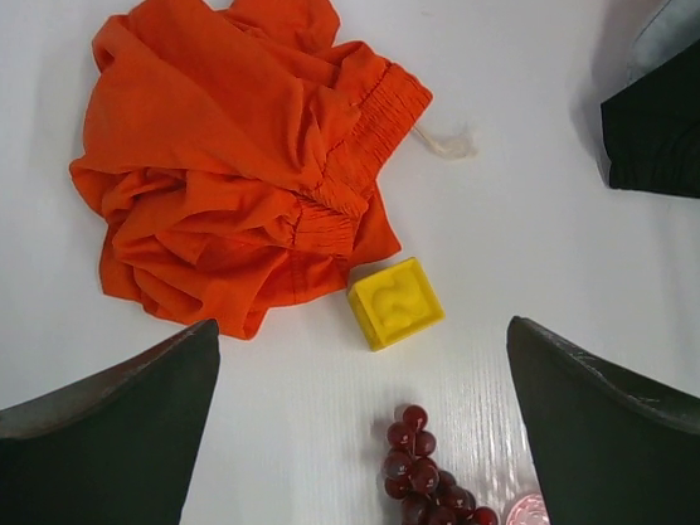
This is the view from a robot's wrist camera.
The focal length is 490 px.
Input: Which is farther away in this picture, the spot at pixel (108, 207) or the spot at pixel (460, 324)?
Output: The spot at pixel (460, 324)
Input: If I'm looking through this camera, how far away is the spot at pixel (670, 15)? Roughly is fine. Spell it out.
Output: Four hundred sixty-three millimetres
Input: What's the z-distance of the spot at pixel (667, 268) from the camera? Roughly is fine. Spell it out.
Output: Four hundred sixty-four millimetres
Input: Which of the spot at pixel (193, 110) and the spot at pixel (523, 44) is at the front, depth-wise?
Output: The spot at pixel (193, 110)
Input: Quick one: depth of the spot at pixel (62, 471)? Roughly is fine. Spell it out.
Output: Seventy-five millimetres
